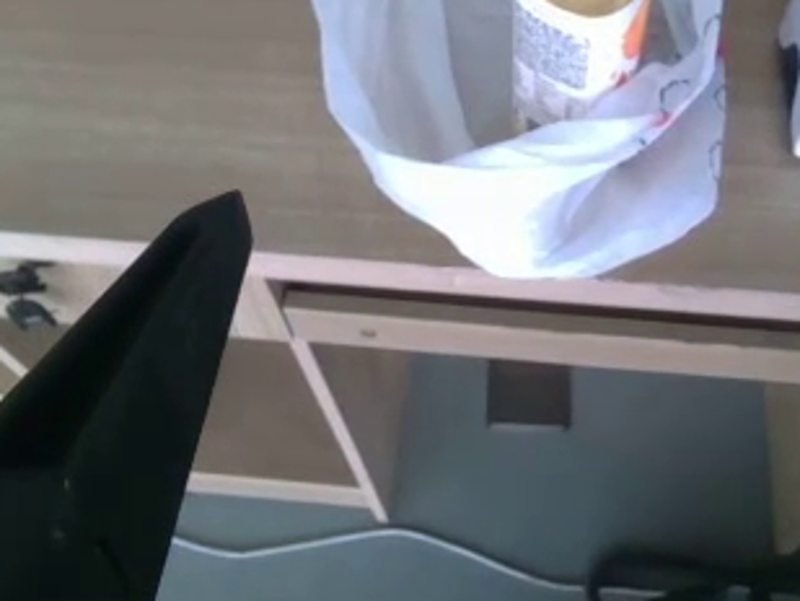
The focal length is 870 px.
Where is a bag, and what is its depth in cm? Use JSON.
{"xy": [555, 200], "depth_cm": 43.2}
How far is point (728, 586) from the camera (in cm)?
104.1
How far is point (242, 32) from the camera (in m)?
0.573
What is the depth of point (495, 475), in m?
1.124
